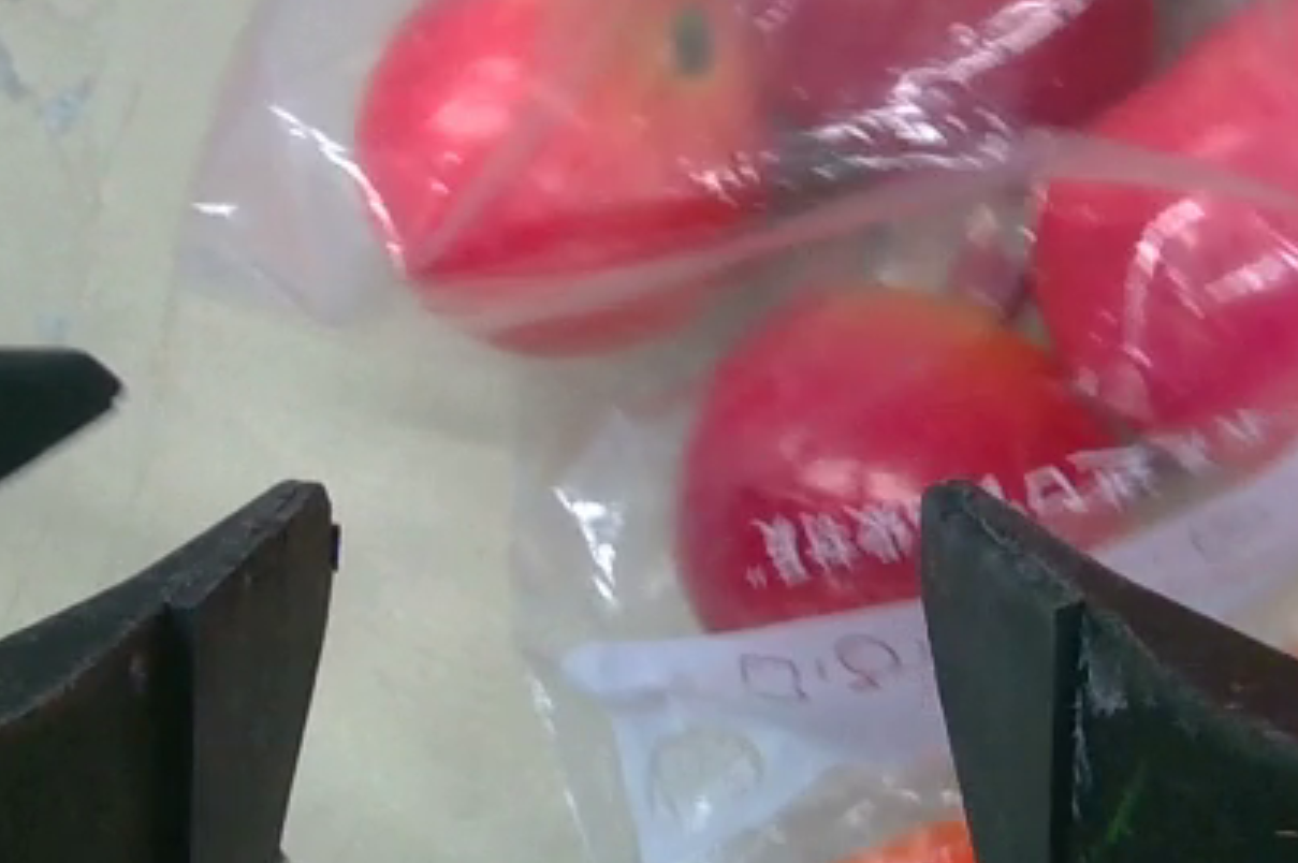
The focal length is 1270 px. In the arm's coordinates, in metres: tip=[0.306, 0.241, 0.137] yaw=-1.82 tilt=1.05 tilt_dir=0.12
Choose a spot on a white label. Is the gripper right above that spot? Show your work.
White label: at (729, 726)
Where the gripper would land: (811, 492)
Error right in the image ≈ -0.024 m
Error up in the image ≈ -0.042 m
Image right, in the arm's axes = (cos(yaw), sin(yaw)) = (cos(-1.82), sin(-1.82)) = (-0.247, -0.969)
Image up, in the arm's axes = (-sin(yaw), cos(yaw)) = (0.969, -0.247)
Move = error right × image right + error up × image up = -0.024 × (-0.247, -0.969) + (-0.042) × (0.969, -0.247) = (-0.035, 0.034) m
New position = tip + move = (0.306, 0.241) + (-0.035, 0.034) = (0.271, 0.275) m
Distance to move = √((-0.035)² + 0.034²) = 0.049 m
Lined up (within 0.02 m)? 0.049 ≥ 0.02, so no
